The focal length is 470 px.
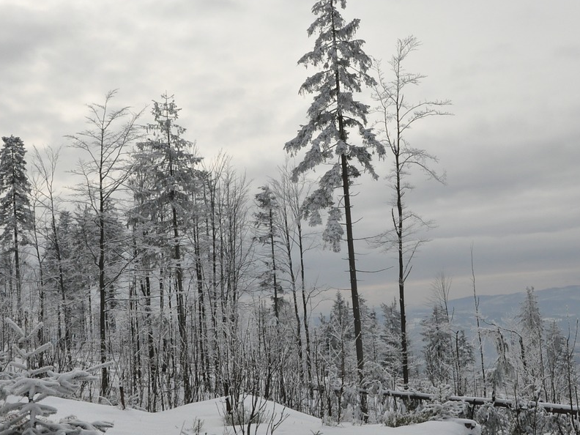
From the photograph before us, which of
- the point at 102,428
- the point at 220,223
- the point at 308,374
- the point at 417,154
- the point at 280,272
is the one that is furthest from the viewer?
the point at 280,272

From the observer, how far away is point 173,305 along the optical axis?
1876 centimetres

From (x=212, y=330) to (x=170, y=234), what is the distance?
1559cm

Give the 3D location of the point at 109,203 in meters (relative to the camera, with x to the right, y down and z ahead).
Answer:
(-6.48, -0.47, 18.25)

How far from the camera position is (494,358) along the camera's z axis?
20357mm

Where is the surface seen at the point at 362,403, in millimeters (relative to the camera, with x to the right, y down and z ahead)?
(2126, 5369, 13266)

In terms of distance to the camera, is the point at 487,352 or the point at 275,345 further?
the point at 487,352

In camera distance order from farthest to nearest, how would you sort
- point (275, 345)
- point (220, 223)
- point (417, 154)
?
point (220, 223) → point (417, 154) → point (275, 345)

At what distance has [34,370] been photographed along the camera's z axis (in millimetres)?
3752

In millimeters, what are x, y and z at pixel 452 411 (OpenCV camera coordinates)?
(3653, 4344, 10015)

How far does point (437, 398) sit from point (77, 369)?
8.88m

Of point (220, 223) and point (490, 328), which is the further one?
point (220, 223)

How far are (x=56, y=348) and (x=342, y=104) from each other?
12.6 meters

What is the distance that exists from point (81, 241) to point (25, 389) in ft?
86.2

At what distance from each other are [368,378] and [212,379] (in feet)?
24.4

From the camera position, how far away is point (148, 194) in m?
25.0

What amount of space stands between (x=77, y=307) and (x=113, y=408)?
2533cm

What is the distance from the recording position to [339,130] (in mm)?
16160

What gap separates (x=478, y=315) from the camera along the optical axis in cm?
1584

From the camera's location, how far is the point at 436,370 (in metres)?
33.7

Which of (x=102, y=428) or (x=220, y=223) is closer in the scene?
(x=102, y=428)

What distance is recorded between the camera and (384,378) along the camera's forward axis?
15.1 m

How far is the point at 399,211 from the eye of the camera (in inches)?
666
